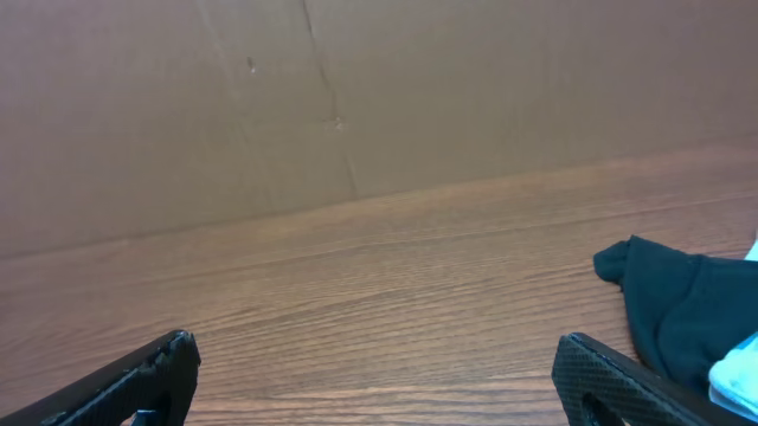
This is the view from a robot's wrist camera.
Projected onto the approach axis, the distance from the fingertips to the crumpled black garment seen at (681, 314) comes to 0.140 m.
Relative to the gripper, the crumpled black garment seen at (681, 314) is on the right.
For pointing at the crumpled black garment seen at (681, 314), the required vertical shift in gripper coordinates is down.
